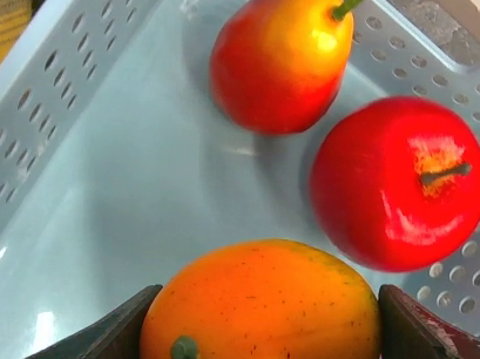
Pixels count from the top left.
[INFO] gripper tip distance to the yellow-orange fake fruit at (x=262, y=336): 4.5 cm
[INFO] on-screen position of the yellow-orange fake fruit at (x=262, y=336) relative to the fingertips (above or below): below
